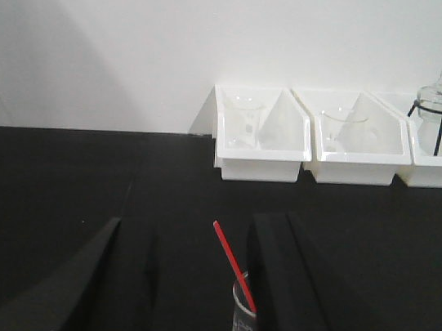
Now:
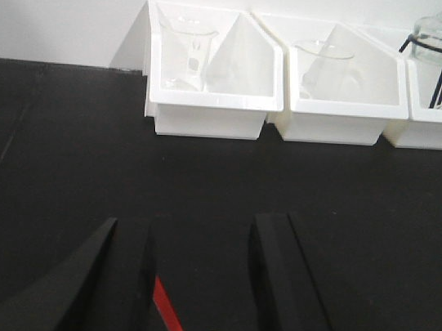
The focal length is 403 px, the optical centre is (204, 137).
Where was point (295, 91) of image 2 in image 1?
[320, 146]
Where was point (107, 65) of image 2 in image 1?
[187, 132]
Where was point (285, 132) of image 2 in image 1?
[317, 177]
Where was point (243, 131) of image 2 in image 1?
[285, 176]
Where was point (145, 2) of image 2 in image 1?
[213, 87]
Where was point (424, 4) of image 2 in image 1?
[434, 73]
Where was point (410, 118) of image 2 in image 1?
[413, 163]
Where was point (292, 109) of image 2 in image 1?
[318, 159]
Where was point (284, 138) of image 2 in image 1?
[317, 181]
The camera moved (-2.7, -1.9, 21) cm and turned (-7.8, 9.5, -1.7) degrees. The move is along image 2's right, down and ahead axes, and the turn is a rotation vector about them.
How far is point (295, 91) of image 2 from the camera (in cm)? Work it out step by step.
Match in image 1: (320, 146)
Lens distortion: small
Corrected for the turn = (320, 146) rotated by (7.8, -9.5, 1.7) degrees = (251, 94)
Shift in x = 251 − 295 = -44 px
Pixels from centre = 251 − 204 = 47 px
Depth = (focal length × move right − pixels from centre × move ahead) ÷ shift = (403 × (-2.7) − 47 × 21) ÷ (-44) = (-1088.1 − 987) ÷ (-44) = -2075.1 ÷ (-44) = 47.2 cm
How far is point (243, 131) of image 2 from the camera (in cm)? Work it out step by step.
Match in image 1: (285, 176)
Lens distortion: small
Corrected for the turn = (285, 176) rotated by (7.8, -9.5, 1.7) degrees = (216, 122)
Shift in x = 216 − 243 = -27 px
Pixels from centre = 216 − 204 = 12 px
Depth = (focal length × move right − pixels from centre × move ahead) ÷ shift = (403 × (-2.7) − 12 × 21) ÷ (-27) = (-1088.1 − 252) ÷ (-27) = -1340.1 ÷ (-27) = 49.6 cm
